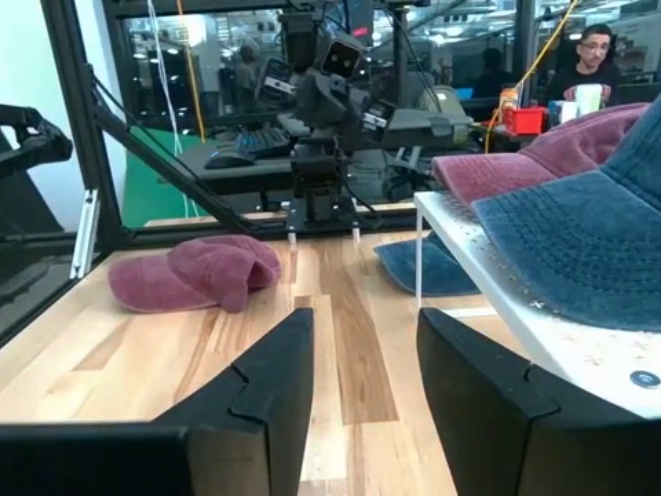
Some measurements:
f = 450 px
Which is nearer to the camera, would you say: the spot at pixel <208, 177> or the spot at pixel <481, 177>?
the spot at pixel <481, 177>
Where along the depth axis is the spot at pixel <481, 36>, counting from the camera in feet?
11.1 feet
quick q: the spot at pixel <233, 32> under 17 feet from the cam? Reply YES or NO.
YES
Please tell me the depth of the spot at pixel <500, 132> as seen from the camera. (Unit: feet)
7.7 feet
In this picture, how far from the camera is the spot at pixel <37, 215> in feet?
10.1 feet
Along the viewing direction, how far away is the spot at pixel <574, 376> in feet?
0.6 feet
